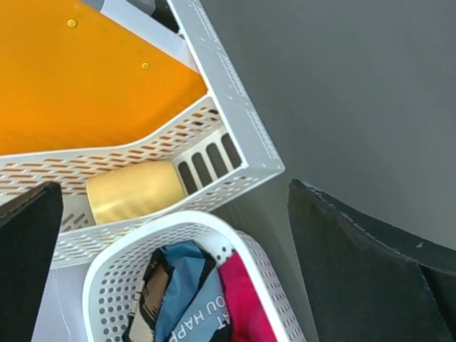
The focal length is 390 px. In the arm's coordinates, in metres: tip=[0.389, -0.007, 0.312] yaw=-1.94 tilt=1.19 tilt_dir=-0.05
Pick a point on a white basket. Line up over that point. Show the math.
White basket: at (116, 273)
Going straight down, the gripper lands at: (360, 209)
Offset right in the picture ≈ -0.270 m
Offset up in the picture ≈ -0.075 m
Picture right, in the arm's axes = (cos(yaw), sin(yaw)) = (cos(-1.94), sin(-1.94)) = (-0.361, -0.933)
Picture up, in the arm's axes = (-sin(yaw), cos(yaw)) = (0.933, -0.361)
Move = offset right * picture right + offset up * picture up = -0.270 * (-0.361, -0.933) + (-0.075) * (0.933, -0.361) = (0.027, 0.279) m
Target = tip + move = (0.389, -0.007) + (0.027, 0.279) = (0.416, 0.272) m
Distance to move = sqrt(0.027^2 + 0.279^2) = 0.280 m
Lined up before moving (within 0.02 m)? 0.280 >= 0.02, so no
